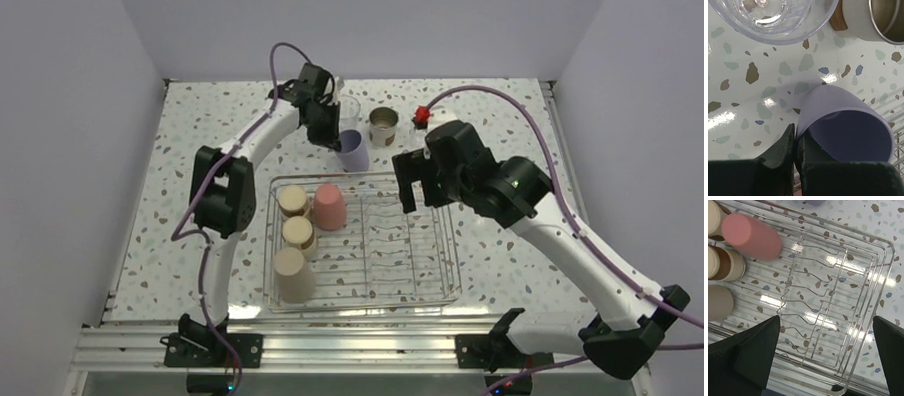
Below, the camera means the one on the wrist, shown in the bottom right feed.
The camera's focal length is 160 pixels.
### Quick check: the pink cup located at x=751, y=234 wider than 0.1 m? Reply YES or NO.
NO

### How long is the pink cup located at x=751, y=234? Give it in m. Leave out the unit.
0.120

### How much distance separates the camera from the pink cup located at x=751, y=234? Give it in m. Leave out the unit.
0.262

